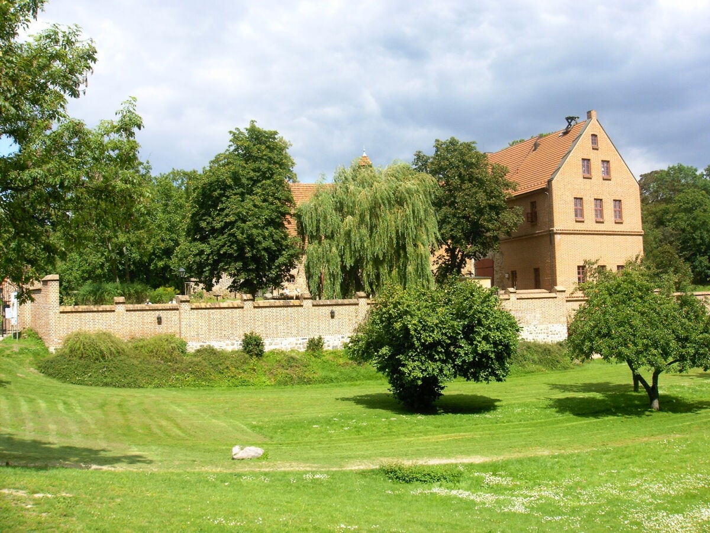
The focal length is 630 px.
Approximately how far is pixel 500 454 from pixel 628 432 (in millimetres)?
5466

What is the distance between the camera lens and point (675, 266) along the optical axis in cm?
3972

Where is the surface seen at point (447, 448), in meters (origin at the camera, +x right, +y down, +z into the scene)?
(2.35, 4.61, 15.98)

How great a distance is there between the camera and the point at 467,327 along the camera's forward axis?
68.3ft

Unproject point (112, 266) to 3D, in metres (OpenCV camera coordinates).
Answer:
(-17.64, -0.02, 45.78)

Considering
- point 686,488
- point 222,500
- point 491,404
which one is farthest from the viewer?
point 491,404

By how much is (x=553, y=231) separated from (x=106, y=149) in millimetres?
33087

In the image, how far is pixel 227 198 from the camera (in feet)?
111

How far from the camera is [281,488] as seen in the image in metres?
11.2

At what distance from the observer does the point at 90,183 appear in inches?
435

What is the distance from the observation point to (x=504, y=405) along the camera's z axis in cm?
2220

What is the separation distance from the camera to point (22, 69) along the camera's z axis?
10.2m

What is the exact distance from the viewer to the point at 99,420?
17422 mm

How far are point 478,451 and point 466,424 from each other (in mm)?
3528

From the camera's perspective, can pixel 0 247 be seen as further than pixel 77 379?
No

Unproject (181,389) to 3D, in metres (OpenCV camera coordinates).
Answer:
(-6.61, 4.69, 24.09)

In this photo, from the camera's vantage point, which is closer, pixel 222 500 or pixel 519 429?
pixel 222 500

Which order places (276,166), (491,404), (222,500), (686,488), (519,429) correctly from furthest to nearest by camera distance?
(276,166) → (491,404) → (519,429) → (686,488) → (222,500)

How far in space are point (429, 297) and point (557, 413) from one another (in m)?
5.75

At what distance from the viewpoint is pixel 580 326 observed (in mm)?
22438

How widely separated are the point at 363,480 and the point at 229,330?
16.3 metres

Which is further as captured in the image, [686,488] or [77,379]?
[77,379]

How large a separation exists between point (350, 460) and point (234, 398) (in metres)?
9.23
